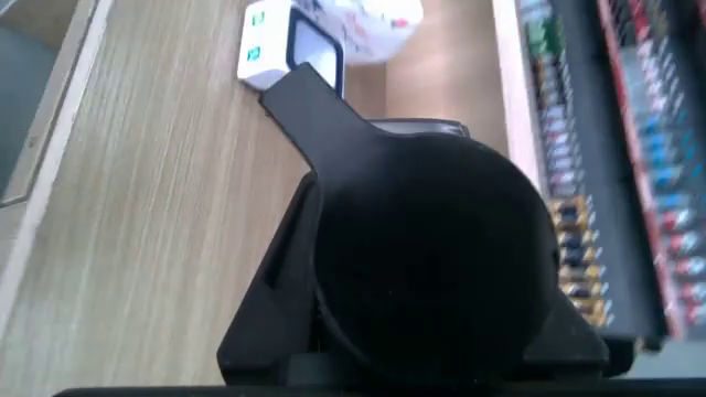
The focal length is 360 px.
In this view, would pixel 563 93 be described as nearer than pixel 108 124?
No

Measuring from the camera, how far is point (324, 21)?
17.10 inches

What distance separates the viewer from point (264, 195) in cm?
41.3

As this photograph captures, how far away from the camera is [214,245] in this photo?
1.114 ft

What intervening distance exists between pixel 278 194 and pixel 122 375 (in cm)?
23.7

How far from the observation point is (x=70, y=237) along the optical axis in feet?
0.759

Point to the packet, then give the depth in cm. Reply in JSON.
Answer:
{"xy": [370, 24], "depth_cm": 46.3}

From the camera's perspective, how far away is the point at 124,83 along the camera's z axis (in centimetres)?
27.6

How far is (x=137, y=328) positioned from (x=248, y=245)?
0.440 feet

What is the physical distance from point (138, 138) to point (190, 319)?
6.08 inches

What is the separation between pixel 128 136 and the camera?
27.4 centimetres

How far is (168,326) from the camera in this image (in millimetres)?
287

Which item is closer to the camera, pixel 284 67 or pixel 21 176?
pixel 21 176

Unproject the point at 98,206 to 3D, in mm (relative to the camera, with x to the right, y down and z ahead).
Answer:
(-175, 7, 250)

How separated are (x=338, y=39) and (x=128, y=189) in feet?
0.950

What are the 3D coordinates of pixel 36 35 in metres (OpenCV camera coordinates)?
(-0.675, -0.346, 0.775)

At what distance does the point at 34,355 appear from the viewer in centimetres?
20.9

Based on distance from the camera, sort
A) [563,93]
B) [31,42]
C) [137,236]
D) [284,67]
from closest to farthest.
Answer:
[137,236] → [284,67] → [563,93] → [31,42]
